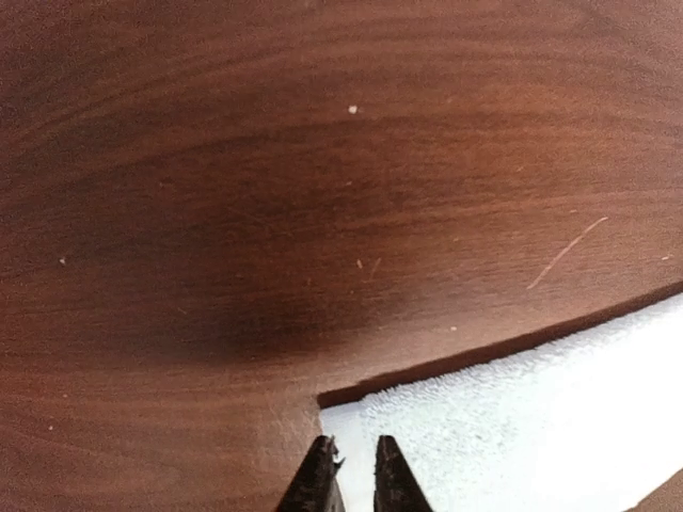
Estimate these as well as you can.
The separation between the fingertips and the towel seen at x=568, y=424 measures 5 in.
